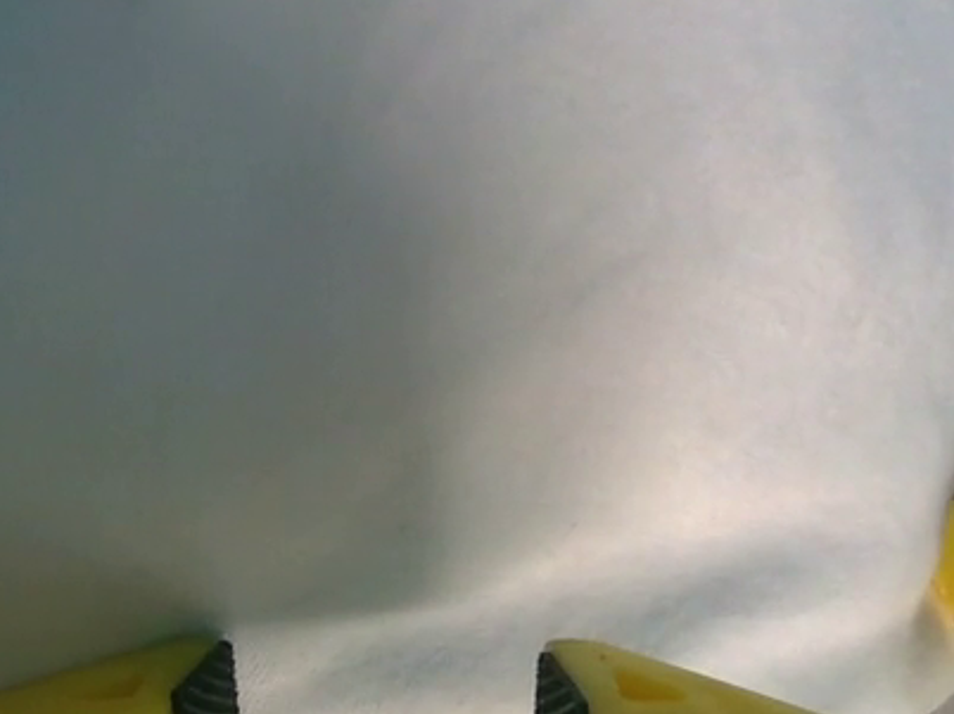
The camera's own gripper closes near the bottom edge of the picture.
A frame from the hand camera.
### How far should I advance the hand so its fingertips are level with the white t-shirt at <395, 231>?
25 mm

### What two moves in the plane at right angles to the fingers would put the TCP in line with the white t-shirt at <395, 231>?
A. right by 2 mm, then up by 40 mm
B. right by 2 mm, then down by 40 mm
A. right by 2 mm, then up by 40 mm

